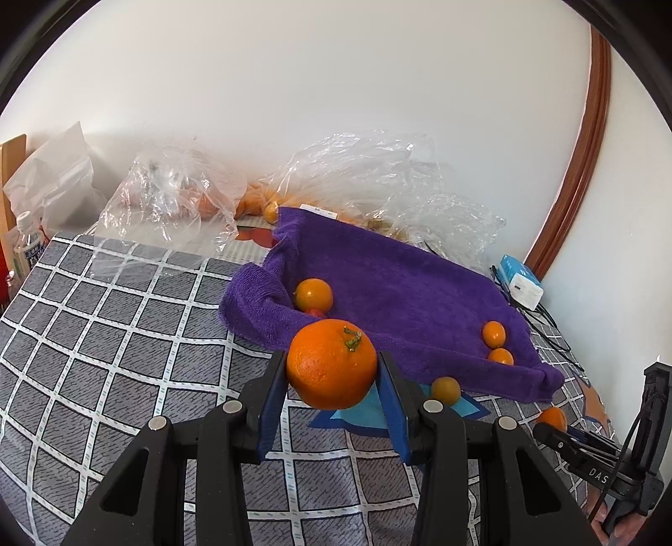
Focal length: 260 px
Compute the depth of the spot at (x=478, y=441) in camera coordinates.
61 mm
Determine whether the spot at (x=538, y=260) is positioned farther from the camera than the spot at (x=321, y=121). (Y/N)
Y
What distance separates the spot at (x=366, y=297) from the camera?
280 mm
How far away does the spot at (x=237, y=237) sit from the point where this was shot?
311 mm
What's farther from the viewpoint: the spot at (x=354, y=490) or the spot at (x=523, y=245)?
the spot at (x=523, y=245)
